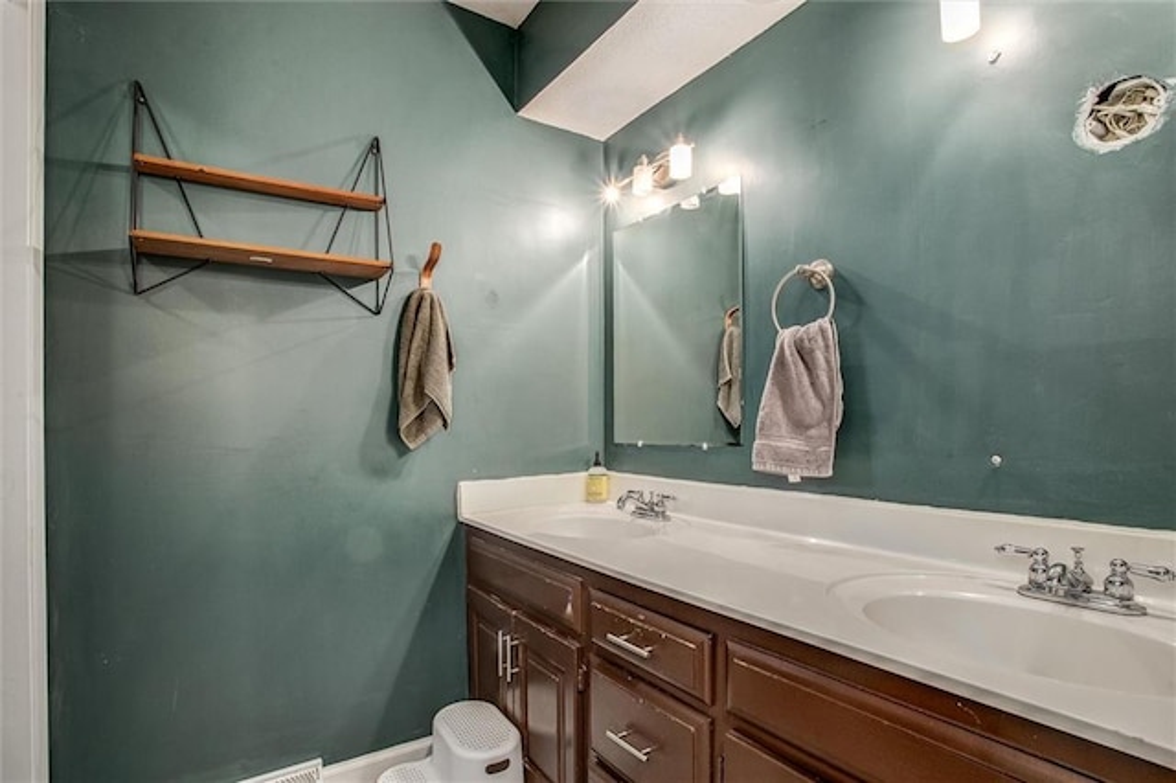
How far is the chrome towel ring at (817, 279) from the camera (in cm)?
153.5
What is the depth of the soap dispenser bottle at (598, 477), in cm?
226.2
